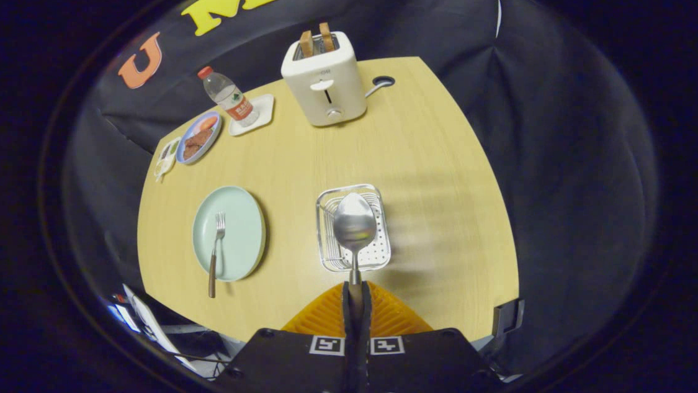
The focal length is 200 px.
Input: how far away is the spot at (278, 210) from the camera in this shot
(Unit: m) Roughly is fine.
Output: 0.34
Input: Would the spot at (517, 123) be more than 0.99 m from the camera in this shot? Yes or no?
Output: No
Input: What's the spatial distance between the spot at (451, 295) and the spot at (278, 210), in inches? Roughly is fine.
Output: 13
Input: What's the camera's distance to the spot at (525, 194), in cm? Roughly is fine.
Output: 46
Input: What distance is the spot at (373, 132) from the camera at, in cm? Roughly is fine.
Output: 36
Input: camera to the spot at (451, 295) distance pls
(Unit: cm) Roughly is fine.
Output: 24
